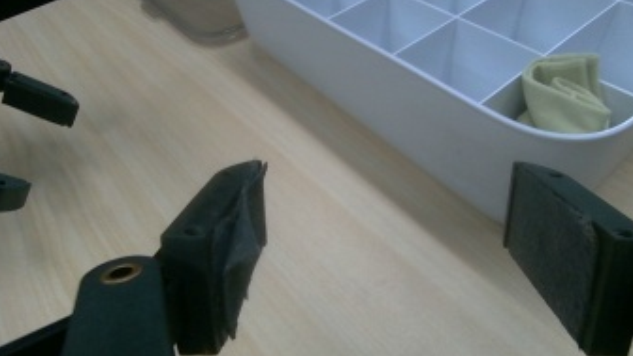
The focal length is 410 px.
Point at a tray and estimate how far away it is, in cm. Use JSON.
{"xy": [407, 19], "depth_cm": 29.2}
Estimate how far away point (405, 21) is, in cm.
29.4
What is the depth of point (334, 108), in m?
0.295
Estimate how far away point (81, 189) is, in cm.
26.8
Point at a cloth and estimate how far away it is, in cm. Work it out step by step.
Pixel: (564, 91)
Edge pixels: (524, 94), (601, 94)
Apparent size = 601 − 524 = 77 px
True size ≈ 3.9 cm
Depth = focal length × true size / apparent size = 410 × 3.9 / 77 = 20.8 cm
